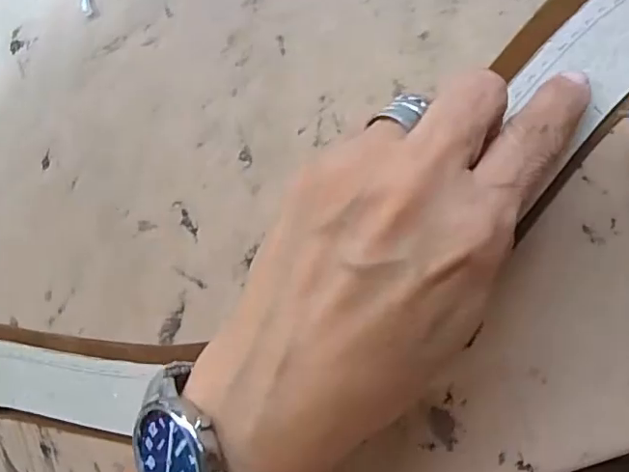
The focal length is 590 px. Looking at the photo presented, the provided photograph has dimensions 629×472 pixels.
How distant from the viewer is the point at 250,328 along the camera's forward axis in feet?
0.51

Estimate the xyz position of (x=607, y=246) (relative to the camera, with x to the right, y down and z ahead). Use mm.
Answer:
(98, 3, 182)

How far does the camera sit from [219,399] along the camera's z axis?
153mm

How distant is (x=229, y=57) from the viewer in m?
0.21

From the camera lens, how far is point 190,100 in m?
0.22

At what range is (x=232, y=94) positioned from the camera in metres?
0.21

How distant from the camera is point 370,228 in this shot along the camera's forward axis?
0.14 metres

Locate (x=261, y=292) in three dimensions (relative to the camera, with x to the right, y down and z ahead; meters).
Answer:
(-0.014, 0.014, 0.157)

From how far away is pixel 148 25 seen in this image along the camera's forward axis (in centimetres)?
22.0

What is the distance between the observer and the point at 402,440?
0.21 metres

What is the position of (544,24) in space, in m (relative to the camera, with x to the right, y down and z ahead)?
(0.072, -0.072, 0.178)

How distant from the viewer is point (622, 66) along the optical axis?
171 millimetres
